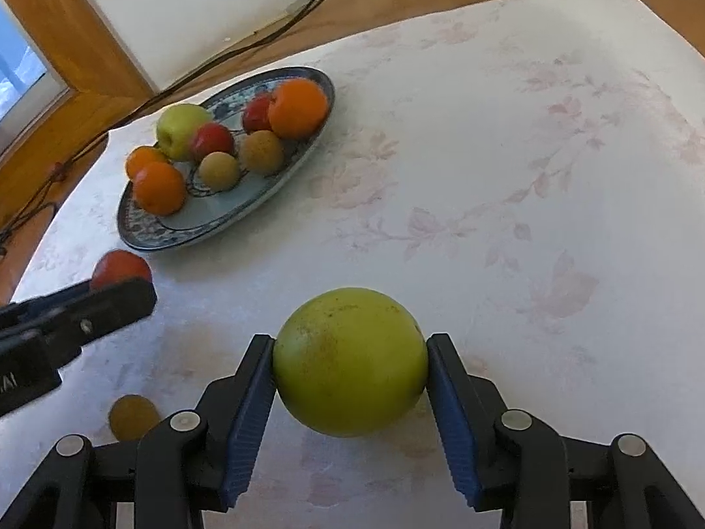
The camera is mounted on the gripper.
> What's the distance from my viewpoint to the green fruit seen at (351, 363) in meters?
0.098 metres
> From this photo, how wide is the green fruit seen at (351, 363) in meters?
0.043 metres
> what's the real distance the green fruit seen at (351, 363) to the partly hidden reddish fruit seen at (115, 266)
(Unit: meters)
0.125 metres
